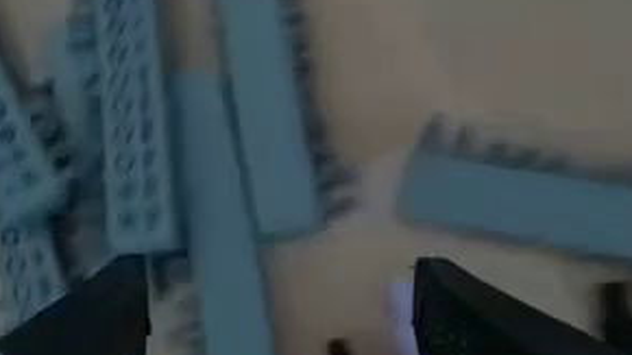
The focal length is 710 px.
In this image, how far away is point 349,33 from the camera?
211 millimetres

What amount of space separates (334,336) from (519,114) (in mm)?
80

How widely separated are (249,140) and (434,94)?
54 mm

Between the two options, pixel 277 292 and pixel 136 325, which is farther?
pixel 277 292

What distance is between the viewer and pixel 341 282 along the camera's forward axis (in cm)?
20.0

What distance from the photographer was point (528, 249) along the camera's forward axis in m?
0.201

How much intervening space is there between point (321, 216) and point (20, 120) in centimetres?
8.8

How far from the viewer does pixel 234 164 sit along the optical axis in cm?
19.7

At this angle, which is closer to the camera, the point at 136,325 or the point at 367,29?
the point at 136,325

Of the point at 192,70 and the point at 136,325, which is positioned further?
the point at 192,70

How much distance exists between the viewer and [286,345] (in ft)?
0.649

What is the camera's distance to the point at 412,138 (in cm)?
20.6

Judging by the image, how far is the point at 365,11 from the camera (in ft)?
0.695

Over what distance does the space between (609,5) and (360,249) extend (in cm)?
9.8

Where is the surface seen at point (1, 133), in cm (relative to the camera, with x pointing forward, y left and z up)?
(19.0, 8.9, 1.2)

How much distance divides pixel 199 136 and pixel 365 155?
47 mm

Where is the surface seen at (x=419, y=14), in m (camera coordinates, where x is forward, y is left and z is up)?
(0.211, -0.029, 0.048)

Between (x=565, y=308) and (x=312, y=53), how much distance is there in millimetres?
97

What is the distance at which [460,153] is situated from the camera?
202 mm

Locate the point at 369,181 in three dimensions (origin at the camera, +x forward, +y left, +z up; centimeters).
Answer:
(20.4, -1.4, -0.1)

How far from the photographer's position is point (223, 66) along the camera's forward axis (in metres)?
0.205
